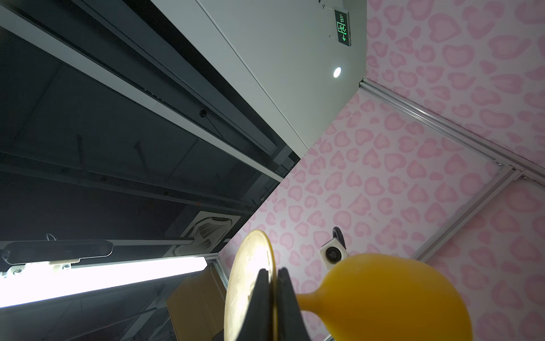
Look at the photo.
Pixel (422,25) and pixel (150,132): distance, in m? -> Roughly 2.567 meters in a straight line.
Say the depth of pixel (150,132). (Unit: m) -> Maybe 2.280 meters.
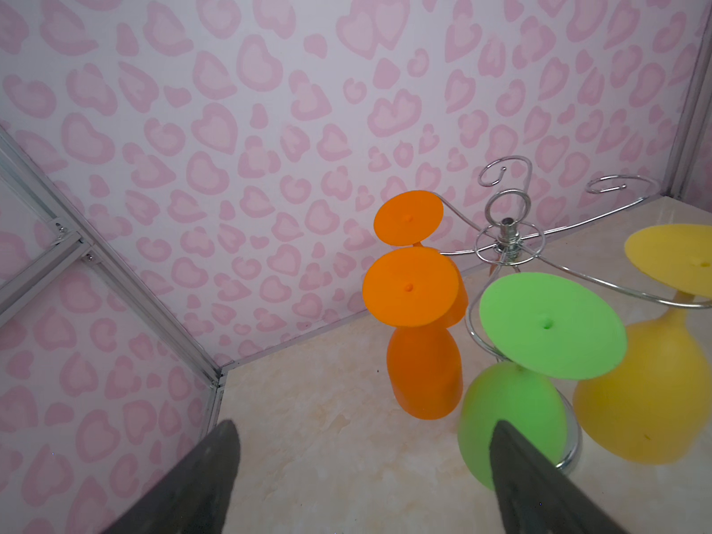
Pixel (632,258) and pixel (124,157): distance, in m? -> Roughly 0.679 meters in a straight line.
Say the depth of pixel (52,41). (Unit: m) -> Maybe 0.428 meters.
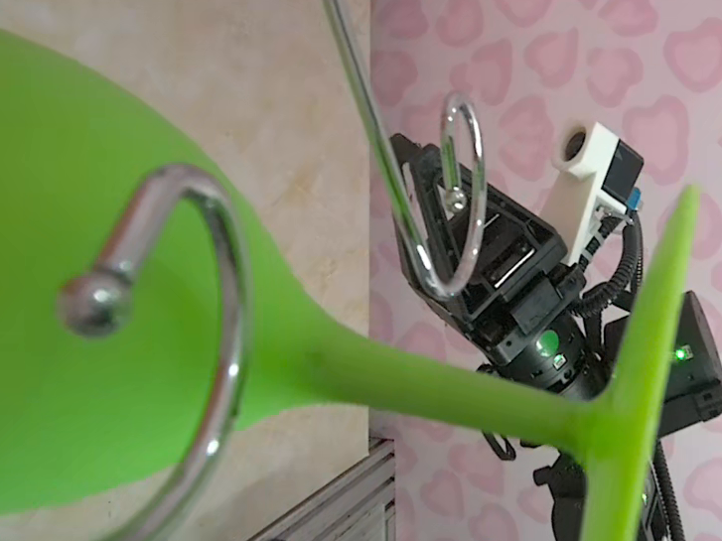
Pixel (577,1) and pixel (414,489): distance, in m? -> Roughly 0.578 meters in a straight line.
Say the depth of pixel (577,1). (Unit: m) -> Maybe 0.696 meters.
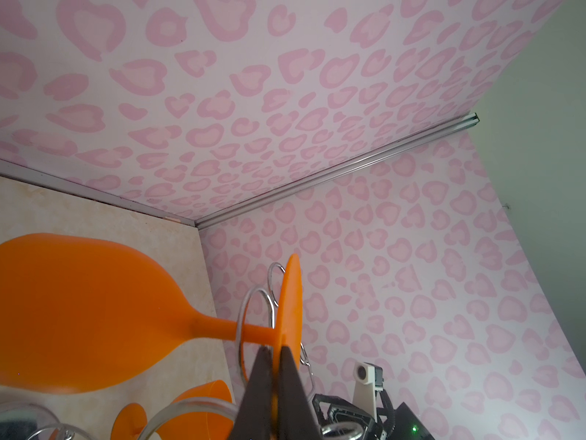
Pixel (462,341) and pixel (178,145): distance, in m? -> Roughly 0.897 meters in a straight line.
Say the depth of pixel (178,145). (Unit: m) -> Maybe 0.454 meters.
